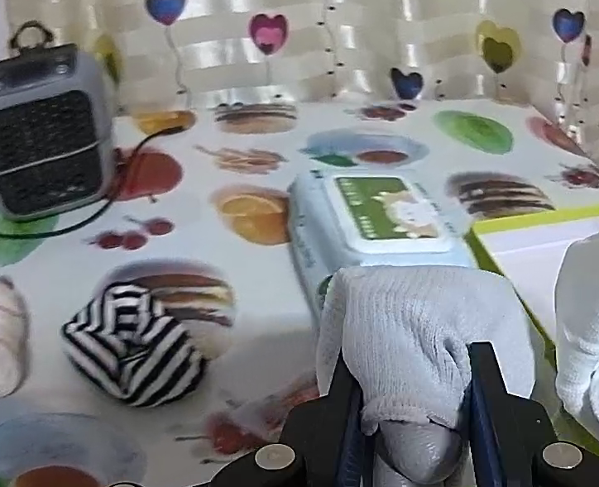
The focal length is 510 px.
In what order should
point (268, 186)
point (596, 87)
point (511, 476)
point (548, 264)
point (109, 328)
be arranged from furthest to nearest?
point (596, 87) > point (268, 186) > point (548, 264) > point (109, 328) > point (511, 476)

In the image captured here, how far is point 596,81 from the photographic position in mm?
650

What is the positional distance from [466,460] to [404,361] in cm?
2.9

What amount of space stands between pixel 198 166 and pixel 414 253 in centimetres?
26.2

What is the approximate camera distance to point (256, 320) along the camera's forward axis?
0.324m

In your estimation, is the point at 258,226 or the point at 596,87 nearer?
the point at 258,226

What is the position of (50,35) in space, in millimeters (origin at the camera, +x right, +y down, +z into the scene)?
(-213, -163, 360)

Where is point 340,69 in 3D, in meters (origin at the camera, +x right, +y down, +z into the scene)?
(0.047, -0.220, 0.622)

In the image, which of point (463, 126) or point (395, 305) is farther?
point (463, 126)

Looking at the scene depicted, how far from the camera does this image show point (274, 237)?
38.8 cm

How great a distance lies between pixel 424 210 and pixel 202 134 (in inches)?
11.43

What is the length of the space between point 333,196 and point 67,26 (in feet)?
1.308

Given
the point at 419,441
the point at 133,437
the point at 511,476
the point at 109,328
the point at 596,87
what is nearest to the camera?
the point at 511,476

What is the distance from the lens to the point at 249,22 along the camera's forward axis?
536 mm

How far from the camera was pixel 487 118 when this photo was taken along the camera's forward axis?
1.873 feet

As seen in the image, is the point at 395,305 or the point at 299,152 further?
the point at 299,152

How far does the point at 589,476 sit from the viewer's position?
6.4cm

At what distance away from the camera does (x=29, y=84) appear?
322 millimetres

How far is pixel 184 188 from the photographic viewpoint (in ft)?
1.440

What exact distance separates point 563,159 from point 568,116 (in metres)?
0.197

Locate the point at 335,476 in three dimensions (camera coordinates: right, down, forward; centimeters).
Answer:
(0.4, 3.8, 7.8)

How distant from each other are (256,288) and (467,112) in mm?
385

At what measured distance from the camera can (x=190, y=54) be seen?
542 mm
